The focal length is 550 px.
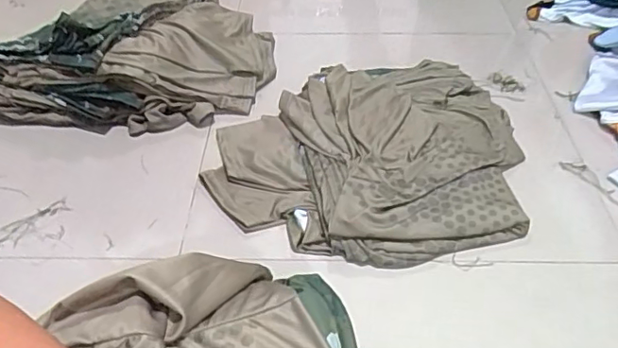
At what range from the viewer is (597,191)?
0.82 metres

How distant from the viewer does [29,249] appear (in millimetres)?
739

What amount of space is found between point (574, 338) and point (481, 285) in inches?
4.66

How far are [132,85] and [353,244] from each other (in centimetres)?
44.6

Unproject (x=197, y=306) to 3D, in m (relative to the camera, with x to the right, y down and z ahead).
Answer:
(-0.095, 0.114, 0.475)

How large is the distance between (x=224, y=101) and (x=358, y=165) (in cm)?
28.8

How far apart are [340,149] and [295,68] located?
1.546 feet

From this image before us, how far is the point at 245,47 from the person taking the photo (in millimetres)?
1011

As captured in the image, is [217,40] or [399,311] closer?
[399,311]

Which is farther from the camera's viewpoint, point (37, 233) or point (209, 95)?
point (209, 95)

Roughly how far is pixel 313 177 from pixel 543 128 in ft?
1.36

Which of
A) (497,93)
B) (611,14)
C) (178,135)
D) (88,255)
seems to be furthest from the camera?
(611,14)

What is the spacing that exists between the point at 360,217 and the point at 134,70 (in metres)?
0.44

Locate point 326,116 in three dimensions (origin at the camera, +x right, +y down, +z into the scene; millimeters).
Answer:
(27, -89, 859)

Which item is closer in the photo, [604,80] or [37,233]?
[37,233]

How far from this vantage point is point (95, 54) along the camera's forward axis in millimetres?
868

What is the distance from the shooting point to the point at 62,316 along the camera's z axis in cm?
46.2

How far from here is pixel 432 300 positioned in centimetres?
68.9

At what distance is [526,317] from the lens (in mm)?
667

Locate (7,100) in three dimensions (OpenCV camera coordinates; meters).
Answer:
(-0.493, -0.120, 0.903)

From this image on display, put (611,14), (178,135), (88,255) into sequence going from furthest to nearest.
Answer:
(611,14)
(178,135)
(88,255)

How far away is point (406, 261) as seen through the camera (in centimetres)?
71.9

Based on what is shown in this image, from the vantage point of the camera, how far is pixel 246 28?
3.457 ft
